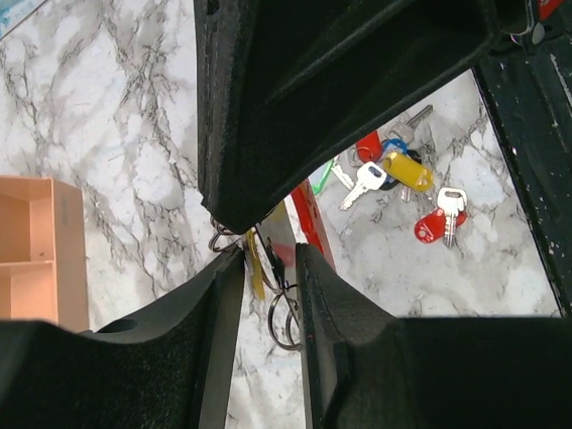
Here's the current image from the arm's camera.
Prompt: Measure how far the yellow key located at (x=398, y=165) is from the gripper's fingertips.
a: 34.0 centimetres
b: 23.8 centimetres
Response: b

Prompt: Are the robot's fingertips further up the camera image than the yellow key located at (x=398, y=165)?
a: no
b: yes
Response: a

